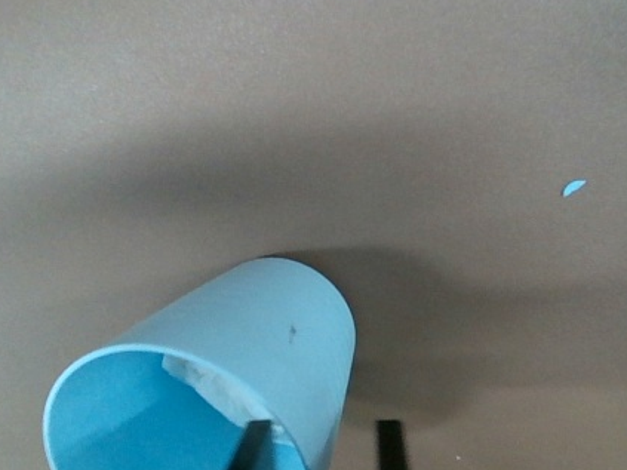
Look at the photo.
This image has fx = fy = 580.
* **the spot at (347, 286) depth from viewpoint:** 0.20 m.
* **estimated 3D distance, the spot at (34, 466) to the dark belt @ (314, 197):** Not in this picture.
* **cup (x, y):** (242, 372)
